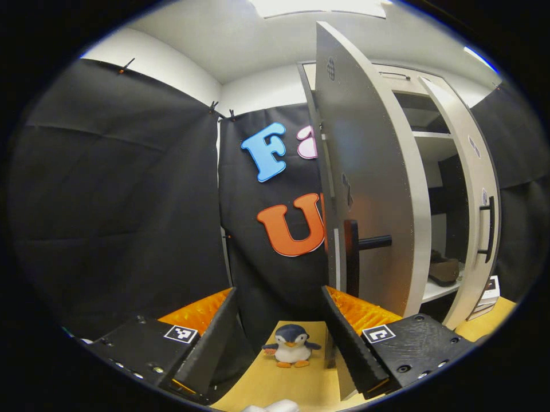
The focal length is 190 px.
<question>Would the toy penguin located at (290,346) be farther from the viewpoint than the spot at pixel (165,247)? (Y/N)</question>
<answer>N.</answer>
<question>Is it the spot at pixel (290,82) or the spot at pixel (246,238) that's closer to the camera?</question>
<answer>It looks like the spot at pixel (246,238) is nearer.</answer>
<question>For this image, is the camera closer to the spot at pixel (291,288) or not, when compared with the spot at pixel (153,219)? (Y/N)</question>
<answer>N.</answer>
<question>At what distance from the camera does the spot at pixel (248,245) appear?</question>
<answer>Approximately 104.2 cm.</answer>
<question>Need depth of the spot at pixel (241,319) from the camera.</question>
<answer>I'd say 102.5 cm.</answer>
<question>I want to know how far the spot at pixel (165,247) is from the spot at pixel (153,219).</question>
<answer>That's roughly 14.4 cm.</answer>
